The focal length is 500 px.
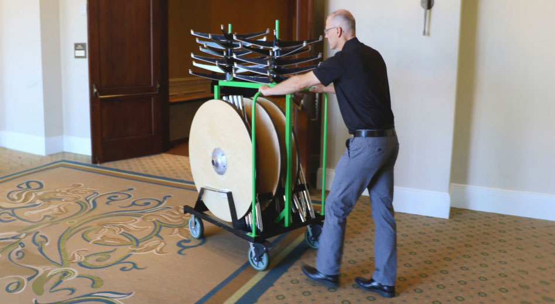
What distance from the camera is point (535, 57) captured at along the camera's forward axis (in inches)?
173

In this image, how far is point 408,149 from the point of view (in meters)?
4.65

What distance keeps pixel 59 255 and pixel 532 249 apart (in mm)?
3488

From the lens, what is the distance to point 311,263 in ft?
11.4

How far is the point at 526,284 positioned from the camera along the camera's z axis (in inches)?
127

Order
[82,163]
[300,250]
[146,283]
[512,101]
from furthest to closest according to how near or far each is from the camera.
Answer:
[82,163] → [512,101] → [300,250] → [146,283]

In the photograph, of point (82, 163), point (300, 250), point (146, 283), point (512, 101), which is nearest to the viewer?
point (146, 283)

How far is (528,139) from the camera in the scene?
14.9 ft

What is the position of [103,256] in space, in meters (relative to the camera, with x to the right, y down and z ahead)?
(-1.23, 0.74, 3.53)

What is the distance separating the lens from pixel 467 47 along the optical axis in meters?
4.59

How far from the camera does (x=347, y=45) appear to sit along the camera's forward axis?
2.95m

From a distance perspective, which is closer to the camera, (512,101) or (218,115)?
(218,115)

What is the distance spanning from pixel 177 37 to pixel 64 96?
8.21 feet

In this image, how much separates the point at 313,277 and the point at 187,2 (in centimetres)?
686

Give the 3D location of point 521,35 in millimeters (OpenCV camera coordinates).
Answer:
(2153, -1031, 4414)

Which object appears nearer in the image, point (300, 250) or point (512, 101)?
point (300, 250)

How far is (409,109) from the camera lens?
4.58 metres

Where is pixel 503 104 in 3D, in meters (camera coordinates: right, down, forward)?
(2.06, -0.43, 4.55)

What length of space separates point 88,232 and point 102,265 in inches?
26.9

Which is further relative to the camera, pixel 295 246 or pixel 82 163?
pixel 82 163

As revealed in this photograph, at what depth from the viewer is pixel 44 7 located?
648 centimetres

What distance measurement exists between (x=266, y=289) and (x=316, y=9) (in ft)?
9.94

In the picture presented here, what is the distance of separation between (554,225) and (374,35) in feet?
7.61
